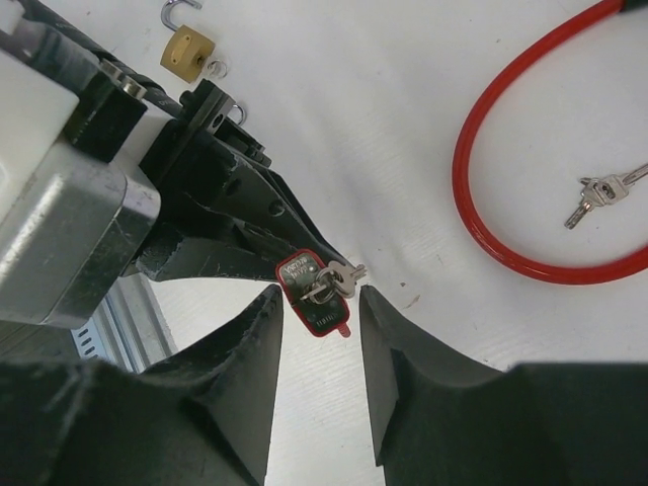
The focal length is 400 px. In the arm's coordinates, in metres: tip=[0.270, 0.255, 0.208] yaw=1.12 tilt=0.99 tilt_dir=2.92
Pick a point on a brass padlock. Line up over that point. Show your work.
Brass padlock: at (187, 51)
Going straight down, the gripper lands at: (322, 292)
Offset right in the picture ≈ -0.204 m
Offset up in the picture ≈ 0.228 m
Picture right, in the arm's axes = (cos(yaw), sin(yaw)) = (cos(1.12), sin(1.12)) = (0.436, 0.900)
Picture up, in the arm's axes = (-sin(yaw), cos(yaw)) = (-0.900, 0.436)
Move = offset right × picture right + offset up × picture up = -0.204 × (0.436, 0.900) + 0.228 × (-0.900, 0.436) = (-0.294, -0.084) m
Target = tip + move = (0.270, 0.255) + (-0.294, -0.084) = (-0.024, 0.171) m
Distance to move = √((-0.294)² + (-0.084)²) = 0.306 m
Lined up to begin with (within 0.02 m)? 0.306 ≥ 0.02, so no
